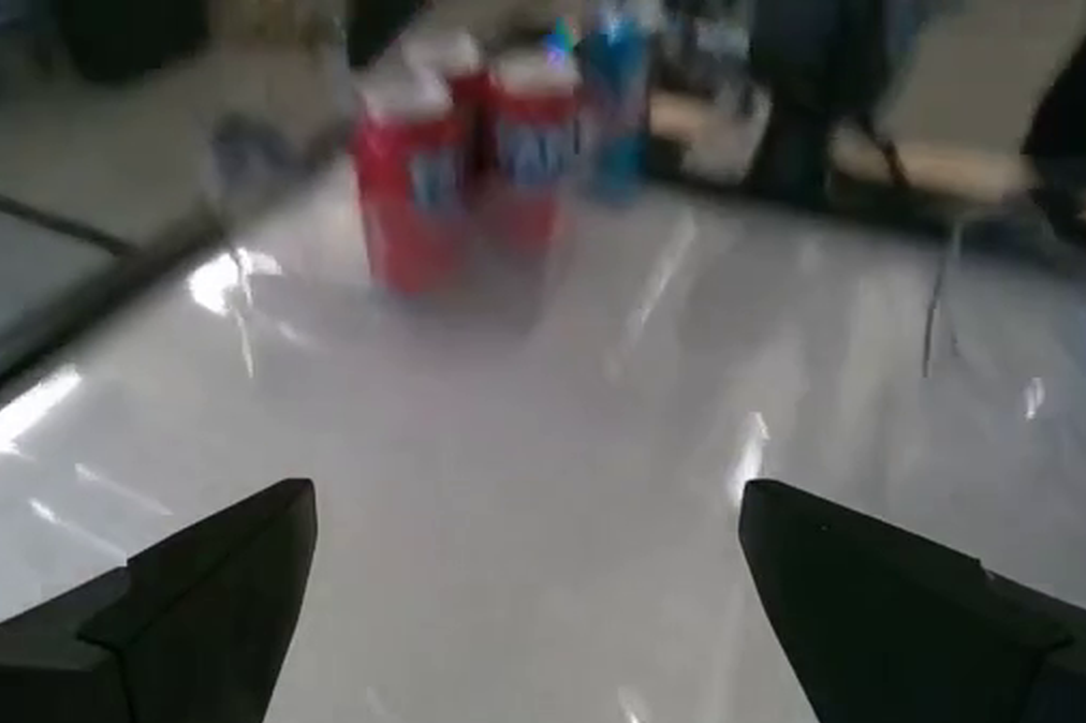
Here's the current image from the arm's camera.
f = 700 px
Operator: Roughly how long would you say the can seen at <411, 129> is? (Unit: inches) Roughly is fine. Write numbers in words.
Robot: five inches
Operator: Wider than 5 inches? I mean the can seen at <411, 129>.
Robot: no
